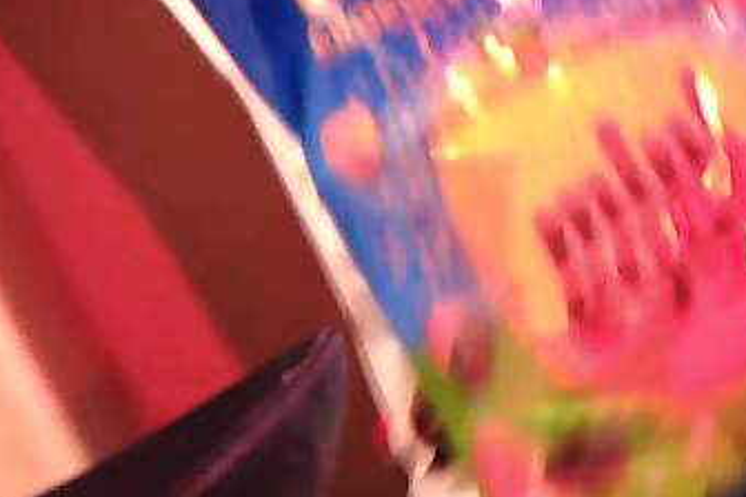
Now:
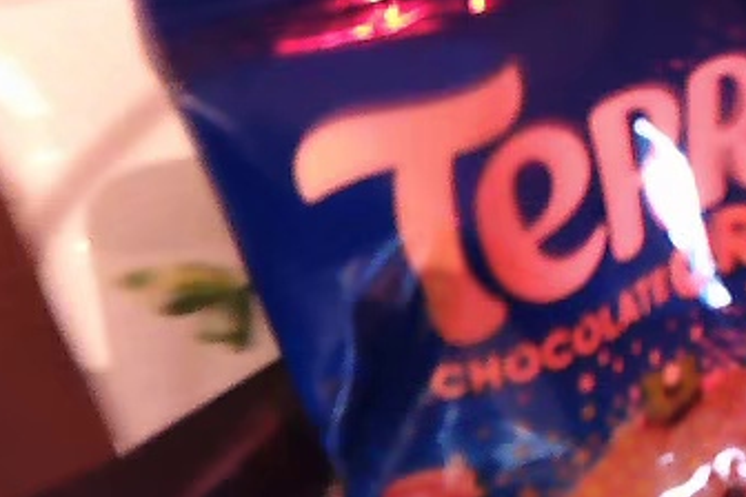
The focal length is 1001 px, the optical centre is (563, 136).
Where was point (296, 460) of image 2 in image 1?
on the gripper
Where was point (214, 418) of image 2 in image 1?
on the gripper
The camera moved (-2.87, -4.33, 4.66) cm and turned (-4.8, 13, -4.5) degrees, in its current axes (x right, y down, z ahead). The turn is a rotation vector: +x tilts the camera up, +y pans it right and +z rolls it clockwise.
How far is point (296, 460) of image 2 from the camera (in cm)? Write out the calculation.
Match in image 1: it moves with the camera, so can't triangulate
Depth by eye ≈ 11.0 cm
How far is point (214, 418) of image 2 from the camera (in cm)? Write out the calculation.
Match in image 1: it moves with the camera, so can't triangulate
Depth by eye ≈ 10.4 cm
